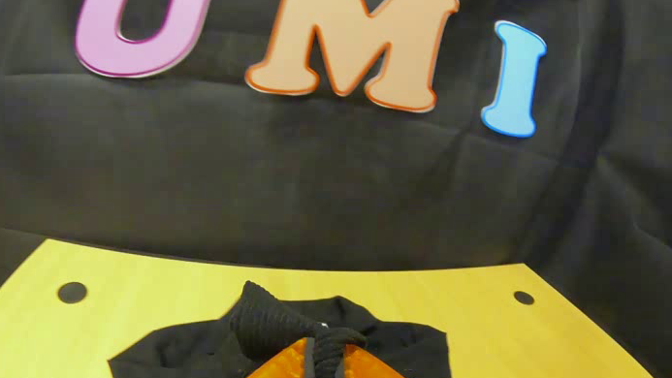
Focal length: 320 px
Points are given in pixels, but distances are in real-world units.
Straight-line distance, the point at (305, 294) to the point at (220, 9): fifty-six centimetres.
The depth of the point at (564, 78) is sixty-two centimetres.
Checking the point at (105, 134) against the point at (537, 141), the one with less depth is the point at (105, 134).
Going straight from the point at (155, 81) to the point at (400, 321) covers sixty centimetres.
Measured from the camera, the point at (305, 294) is forty-seven centimetres away.
